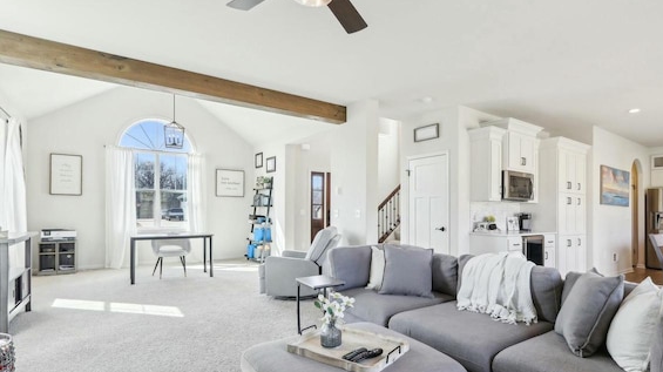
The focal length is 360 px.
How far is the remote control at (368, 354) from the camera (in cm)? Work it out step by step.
Opposite edges: (350, 360), (383, 350)
Real size across the line of sight ≈ 16.6 cm
Size in pixels = √((383 - 350)² + (360 - 350)²) = 34 px
Distance from the camera = focal length × real size / size in pixels = 360 × 16.6 / 34 = 175.8 cm
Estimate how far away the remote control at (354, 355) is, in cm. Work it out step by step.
Opposite edges: (344, 360), (366, 348)
Real size across the line of sight ≈ 11.9 cm
Size in pixels = √((366 - 344)² + (360 - 348)²) = 25 px
Distance from the camera = focal length × real size / size in pixels = 360 × 11.9 / 25 = 171.4 cm
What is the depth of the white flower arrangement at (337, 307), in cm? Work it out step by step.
Opposite edges: (314, 303), (354, 303)
Real size across the line of sight ≈ 21.2 cm
Size in pixels = 354 - 314 = 40 px
Distance from the camera = focal length × real size / size in pixels = 360 × 21.2 / 40 = 190.8 cm
